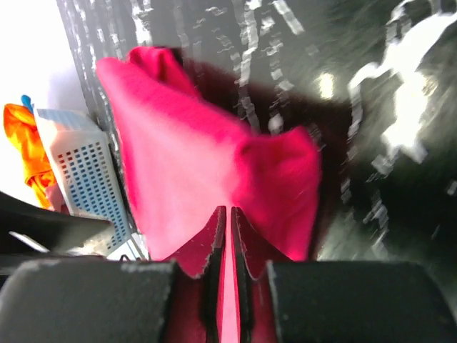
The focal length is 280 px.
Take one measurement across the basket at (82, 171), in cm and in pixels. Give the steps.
Physical span ≈ 33.0 cm
Edge pixels: (63, 110), (117, 248)
Span in pixels = sqrt((117 - 63)^2 + (248 - 110)^2) = 148 px
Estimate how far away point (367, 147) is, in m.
0.10
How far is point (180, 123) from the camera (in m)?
0.15
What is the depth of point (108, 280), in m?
0.03
